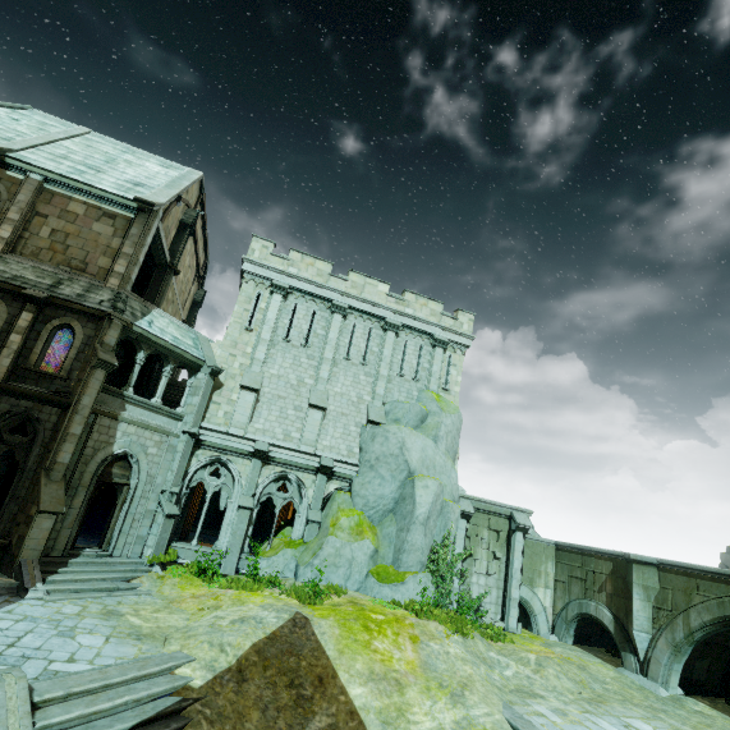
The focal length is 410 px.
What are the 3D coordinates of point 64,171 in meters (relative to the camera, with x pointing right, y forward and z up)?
(-12.87, 17.55, 8.21)

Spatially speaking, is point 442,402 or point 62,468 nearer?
point 62,468

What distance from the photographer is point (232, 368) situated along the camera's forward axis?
790 inches

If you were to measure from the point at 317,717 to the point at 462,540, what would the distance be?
12866 mm

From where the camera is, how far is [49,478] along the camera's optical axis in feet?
43.0

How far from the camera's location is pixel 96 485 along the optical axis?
1482 centimetres

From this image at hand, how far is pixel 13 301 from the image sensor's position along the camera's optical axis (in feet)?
47.9

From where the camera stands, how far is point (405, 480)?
760 inches

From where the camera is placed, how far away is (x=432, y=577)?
1764 centimetres

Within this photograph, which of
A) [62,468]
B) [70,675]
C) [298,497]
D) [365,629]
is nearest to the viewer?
[70,675]

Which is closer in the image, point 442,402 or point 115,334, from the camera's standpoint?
point 115,334

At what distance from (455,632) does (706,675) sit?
37.6 feet

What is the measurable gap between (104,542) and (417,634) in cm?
1202

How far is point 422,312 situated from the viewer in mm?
24519

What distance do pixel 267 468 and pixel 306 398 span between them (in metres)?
3.96

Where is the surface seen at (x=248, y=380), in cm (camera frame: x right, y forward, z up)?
(-563, 1960, -79)

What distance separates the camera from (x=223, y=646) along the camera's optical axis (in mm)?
10273

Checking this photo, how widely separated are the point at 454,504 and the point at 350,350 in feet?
31.2

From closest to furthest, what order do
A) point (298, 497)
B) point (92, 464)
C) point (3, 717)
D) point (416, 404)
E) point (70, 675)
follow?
point (3, 717)
point (70, 675)
point (92, 464)
point (298, 497)
point (416, 404)

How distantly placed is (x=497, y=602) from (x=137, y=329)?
2143 centimetres

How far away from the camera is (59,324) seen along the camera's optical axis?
14829 mm

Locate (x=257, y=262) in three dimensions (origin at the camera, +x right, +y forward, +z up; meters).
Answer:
(-5.72, 21.84, 5.37)
